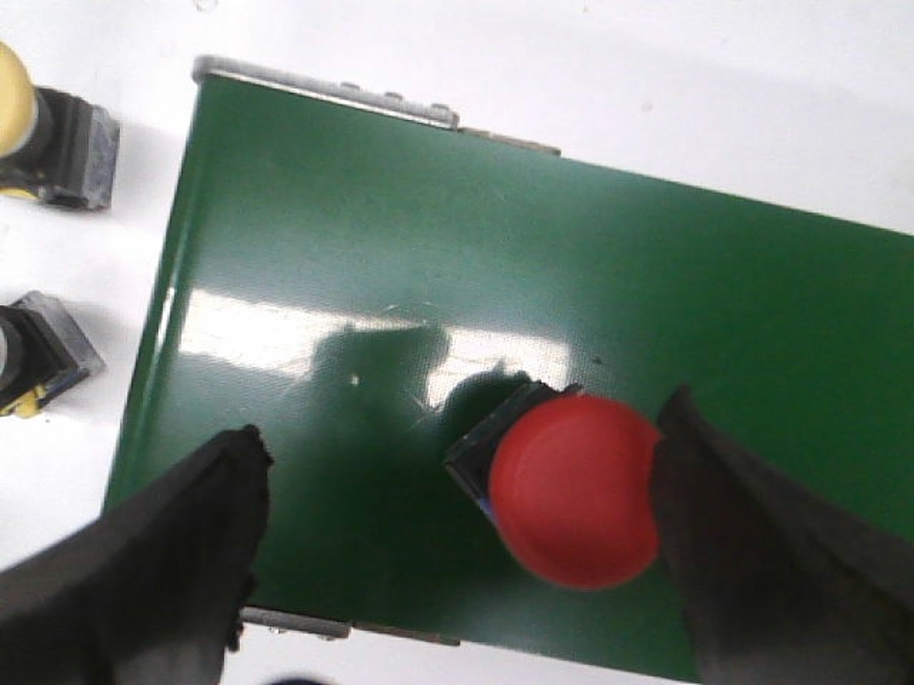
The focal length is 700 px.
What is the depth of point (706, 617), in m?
0.102
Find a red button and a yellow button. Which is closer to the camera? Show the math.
Red button: at (569, 478), depth: about 13.6 cm
Yellow button: at (17, 93), depth: about 19.8 cm
Comparison: 13.6 < 19.8
Answer: red button
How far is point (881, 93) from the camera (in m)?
0.302
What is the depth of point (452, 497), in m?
0.209
